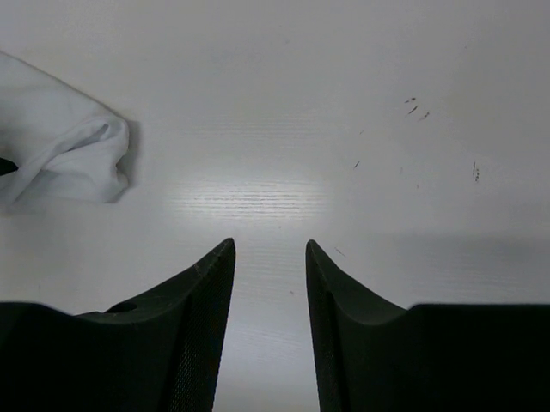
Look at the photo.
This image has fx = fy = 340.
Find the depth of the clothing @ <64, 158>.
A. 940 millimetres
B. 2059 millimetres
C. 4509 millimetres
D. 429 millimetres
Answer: D
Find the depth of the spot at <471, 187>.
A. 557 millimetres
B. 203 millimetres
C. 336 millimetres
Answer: C
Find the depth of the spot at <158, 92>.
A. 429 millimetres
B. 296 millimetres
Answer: A
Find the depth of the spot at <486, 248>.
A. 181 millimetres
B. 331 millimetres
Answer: B
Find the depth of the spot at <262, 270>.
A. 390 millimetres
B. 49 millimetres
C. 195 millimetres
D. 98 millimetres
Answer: A
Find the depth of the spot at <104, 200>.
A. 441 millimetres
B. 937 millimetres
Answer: A
